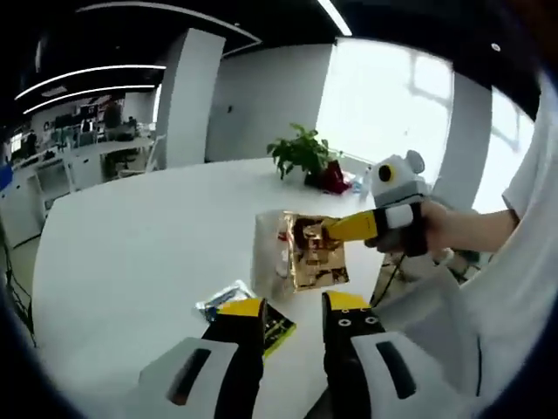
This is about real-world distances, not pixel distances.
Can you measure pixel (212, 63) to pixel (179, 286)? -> Approximately 321.0 cm.
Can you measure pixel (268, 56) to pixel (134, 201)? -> Approximately 314.9 cm.
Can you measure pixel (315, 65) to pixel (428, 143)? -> Approximately 190.5 cm.
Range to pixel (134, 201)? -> Approximately 56.6 cm.
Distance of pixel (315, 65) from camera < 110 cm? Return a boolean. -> False
